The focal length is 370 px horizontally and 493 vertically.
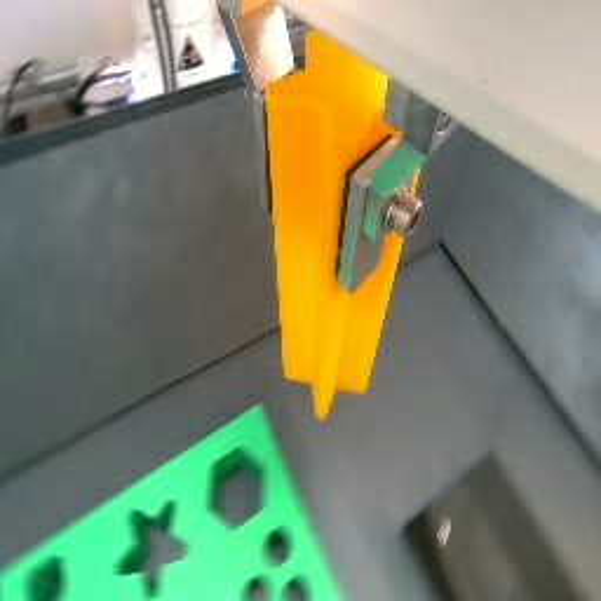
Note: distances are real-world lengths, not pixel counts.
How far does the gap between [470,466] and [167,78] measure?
516 mm

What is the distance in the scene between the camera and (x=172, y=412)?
15.86 inches

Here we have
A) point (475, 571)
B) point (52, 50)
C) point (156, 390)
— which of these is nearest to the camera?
point (475, 571)

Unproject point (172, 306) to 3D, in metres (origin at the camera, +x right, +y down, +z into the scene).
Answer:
(-0.131, 0.003, 0.398)

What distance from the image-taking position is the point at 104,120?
35.2cm

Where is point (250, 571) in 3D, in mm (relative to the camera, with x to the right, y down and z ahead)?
(-35, 163, 296)

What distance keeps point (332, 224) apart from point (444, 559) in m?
0.265

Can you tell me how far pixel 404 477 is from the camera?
38.4cm

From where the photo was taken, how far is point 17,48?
0.696 metres

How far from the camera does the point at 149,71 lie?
516 millimetres

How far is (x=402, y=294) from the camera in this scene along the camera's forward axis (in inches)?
19.22

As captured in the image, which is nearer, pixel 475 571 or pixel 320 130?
pixel 320 130

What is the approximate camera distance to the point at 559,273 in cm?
42.9

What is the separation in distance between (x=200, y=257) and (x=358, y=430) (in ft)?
0.735

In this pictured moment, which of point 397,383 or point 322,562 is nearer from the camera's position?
point 322,562

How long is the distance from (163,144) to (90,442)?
246 millimetres

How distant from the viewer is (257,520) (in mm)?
313

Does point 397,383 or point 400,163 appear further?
point 397,383

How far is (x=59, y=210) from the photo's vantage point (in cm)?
34.7

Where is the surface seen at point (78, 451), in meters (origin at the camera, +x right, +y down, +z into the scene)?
(-0.223, 0.116, 0.379)

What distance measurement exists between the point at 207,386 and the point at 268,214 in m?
0.163

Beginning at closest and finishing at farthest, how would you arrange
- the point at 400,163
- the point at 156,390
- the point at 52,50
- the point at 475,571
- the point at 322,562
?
the point at 400,163 < the point at 322,562 < the point at 475,571 < the point at 156,390 < the point at 52,50

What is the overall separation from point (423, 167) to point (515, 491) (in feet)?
1.009
